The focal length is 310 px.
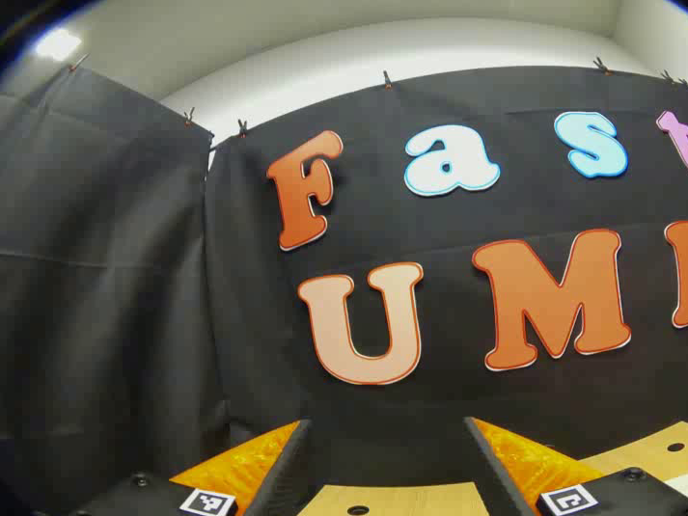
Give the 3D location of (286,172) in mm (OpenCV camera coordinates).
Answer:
(-165, -272, 823)

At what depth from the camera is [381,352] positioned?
60.0cm

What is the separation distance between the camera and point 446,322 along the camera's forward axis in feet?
1.835

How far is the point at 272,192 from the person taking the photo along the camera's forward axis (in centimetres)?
84.6

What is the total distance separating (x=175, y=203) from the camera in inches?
32.28

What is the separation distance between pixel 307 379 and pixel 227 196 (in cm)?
63.1

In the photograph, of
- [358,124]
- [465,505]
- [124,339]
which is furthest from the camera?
[358,124]

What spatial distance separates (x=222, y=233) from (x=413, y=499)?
2.940ft

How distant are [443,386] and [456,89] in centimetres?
85.1

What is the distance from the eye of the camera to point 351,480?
56.1cm

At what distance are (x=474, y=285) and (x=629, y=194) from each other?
428 millimetres

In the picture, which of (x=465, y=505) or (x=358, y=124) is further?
(x=358, y=124)

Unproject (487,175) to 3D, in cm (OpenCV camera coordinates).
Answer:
(29.8, -20.9, 58.7)

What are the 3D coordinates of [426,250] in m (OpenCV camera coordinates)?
(0.166, -0.019, 0.605)

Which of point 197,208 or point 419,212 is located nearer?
point 419,212

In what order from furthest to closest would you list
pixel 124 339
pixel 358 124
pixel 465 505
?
1. pixel 358 124
2. pixel 124 339
3. pixel 465 505

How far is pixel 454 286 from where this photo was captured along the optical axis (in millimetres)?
566

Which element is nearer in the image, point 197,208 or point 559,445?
point 559,445

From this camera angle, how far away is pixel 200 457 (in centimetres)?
54.2

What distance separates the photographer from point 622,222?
43.2 cm

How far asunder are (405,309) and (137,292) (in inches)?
25.11

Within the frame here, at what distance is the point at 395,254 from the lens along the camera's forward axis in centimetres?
63.4

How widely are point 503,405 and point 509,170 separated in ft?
1.835
